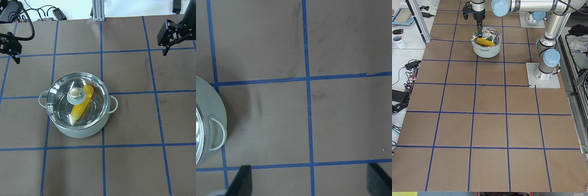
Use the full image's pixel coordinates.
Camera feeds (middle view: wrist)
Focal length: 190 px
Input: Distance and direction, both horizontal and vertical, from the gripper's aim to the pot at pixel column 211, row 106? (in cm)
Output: 20.1 cm to the left; 1.3 cm up
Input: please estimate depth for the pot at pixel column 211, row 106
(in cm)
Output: 43.2 cm
